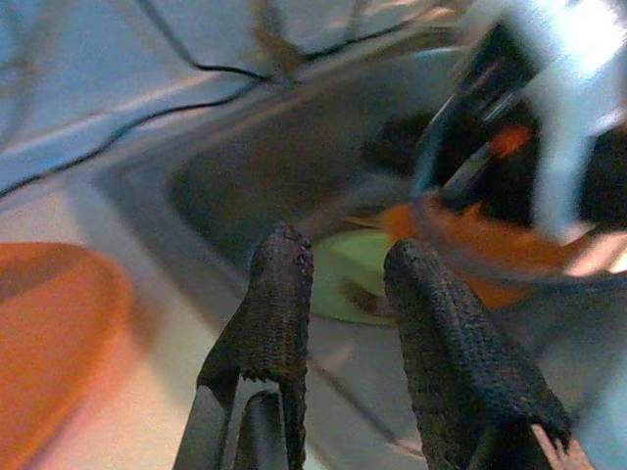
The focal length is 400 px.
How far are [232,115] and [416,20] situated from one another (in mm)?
387

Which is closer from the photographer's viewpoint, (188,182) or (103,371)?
(103,371)

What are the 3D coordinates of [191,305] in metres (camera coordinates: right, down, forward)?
(-0.071, 0.037, 0.222)

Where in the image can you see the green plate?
[348,284]

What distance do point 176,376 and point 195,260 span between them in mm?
80

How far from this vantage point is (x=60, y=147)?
40.4 centimetres

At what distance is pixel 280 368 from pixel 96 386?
173mm

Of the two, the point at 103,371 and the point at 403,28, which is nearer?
the point at 103,371

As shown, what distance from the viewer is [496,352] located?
6.1cm

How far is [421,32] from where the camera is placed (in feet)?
1.915

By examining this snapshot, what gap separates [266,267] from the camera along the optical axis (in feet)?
0.272

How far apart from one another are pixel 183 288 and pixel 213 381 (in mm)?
181

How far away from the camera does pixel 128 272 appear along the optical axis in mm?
257

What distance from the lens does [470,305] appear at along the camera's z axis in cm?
7.0

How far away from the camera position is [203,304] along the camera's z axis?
22.0 centimetres

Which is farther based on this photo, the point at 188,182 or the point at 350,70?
the point at 350,70

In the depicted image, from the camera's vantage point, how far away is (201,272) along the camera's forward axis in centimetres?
23.9

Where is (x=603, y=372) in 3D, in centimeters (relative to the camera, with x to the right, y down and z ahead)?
(11.4, 5.3, 15.6)
